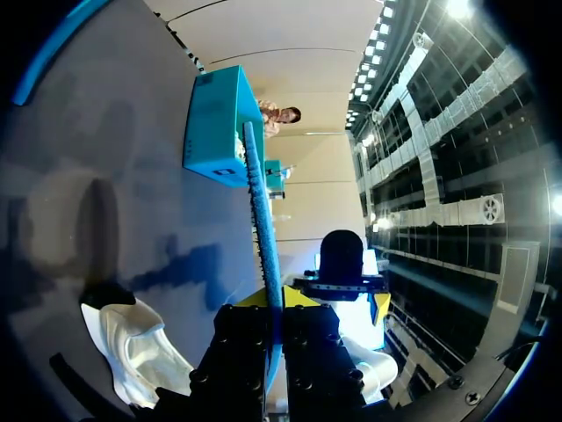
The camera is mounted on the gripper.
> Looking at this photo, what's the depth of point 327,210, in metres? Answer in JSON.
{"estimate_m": 2.38}
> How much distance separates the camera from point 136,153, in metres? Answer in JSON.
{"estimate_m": 0.24}
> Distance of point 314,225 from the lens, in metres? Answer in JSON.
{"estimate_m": 2.34}
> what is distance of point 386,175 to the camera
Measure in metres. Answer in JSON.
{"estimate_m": 5.22}
